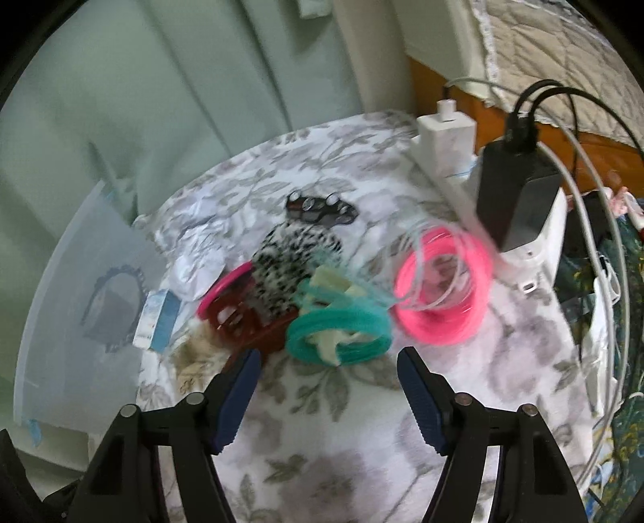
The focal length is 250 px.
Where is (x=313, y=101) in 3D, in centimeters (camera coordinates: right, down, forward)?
(-2.1, -29.2, 31.9)

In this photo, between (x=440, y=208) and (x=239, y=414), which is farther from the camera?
(x=440, y=208)

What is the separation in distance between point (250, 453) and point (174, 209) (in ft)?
1.469

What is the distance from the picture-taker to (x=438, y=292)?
0.547 feet

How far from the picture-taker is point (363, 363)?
0.523 ft

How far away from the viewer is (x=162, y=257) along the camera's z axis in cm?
31.0

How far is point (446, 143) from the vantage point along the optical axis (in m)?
0.154

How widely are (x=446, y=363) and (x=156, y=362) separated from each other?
0.943ft

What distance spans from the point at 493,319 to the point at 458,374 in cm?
4.6

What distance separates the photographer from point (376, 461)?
0.122 metres

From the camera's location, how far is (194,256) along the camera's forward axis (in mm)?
201

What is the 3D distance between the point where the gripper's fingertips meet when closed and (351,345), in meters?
0.036

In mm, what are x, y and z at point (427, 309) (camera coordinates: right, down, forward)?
(65, 17, 148)

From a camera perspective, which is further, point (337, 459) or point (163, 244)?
point (163, 244)

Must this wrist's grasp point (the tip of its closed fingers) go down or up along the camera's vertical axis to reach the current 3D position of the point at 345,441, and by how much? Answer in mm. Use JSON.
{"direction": "down", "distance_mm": 65}

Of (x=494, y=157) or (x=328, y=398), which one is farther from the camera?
(x=328, y=398)

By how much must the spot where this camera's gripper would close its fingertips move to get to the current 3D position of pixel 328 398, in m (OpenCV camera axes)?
(0.000, 0.042, 0.025)

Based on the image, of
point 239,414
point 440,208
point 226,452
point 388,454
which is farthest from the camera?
point 440,208

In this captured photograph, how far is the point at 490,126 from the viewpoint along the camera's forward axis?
166 mm

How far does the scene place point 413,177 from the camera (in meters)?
0.233

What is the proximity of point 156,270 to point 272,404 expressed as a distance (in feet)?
0.863

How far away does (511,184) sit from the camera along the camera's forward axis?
0.313 ft

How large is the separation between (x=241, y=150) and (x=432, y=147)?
0.343m

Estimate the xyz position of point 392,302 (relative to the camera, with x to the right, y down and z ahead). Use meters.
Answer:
(0.037, 0.011, 0.134)

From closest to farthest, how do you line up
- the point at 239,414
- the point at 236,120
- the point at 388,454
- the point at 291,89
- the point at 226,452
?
1. the point at 239,414
2. the point at 388,454
3. the point at 226,452
4. the point at 291,89
5. the point at 236,120

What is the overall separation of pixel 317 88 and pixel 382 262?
312mm

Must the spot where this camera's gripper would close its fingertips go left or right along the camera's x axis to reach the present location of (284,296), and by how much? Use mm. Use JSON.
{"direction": "left", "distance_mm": 30}
